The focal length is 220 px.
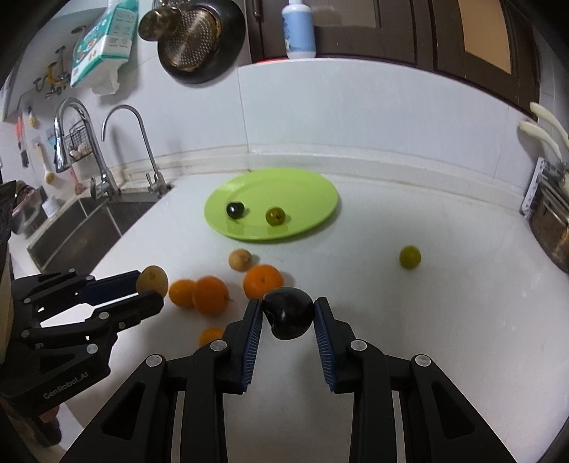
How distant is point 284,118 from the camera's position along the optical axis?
0.394 meters

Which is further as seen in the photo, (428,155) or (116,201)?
(116,201)

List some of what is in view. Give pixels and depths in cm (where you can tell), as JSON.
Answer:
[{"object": "small tan fruit", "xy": [240, 259], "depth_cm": 24.7}, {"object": "sink", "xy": [78, 224]}, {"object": "green fruit", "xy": [410, 256], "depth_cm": 23.0}, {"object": "dark purple fruit", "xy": [289, 312], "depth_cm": 10.8}, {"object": "colander", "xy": [192, 39]}]

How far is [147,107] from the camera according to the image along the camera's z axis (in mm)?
417

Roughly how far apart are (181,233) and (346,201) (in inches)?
11.04

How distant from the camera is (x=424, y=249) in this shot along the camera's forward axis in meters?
0.262

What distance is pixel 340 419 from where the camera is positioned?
131 millimetres

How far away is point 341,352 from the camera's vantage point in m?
0.073

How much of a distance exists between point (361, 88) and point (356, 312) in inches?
14.85

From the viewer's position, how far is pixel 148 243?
31.7cm

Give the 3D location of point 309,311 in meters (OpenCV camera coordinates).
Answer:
(0.011, 0.034, 0.110)

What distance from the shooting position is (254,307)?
0.339 feet

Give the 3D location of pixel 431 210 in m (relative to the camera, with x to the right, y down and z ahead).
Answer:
(0.258, -0.062, 0.330)

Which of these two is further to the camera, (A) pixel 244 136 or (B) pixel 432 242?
(A) pixel 244 136

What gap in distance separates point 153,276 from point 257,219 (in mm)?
207

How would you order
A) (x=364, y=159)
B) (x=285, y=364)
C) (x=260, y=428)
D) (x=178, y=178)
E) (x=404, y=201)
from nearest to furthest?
(x=260, y=428) → (x=285, y=364) → (x=404, y=201) → (x=364, y=159) → (x=178, y=178)

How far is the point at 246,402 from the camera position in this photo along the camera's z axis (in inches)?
5.79

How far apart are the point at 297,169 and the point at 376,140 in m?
0.172
